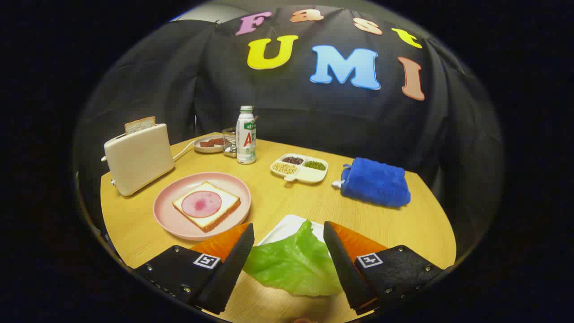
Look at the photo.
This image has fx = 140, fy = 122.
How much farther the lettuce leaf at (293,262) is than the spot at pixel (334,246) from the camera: 39 millimeters.
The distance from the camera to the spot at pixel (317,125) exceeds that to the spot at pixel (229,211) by 432 millimeters.
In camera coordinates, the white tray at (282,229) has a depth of 203 millimeters.
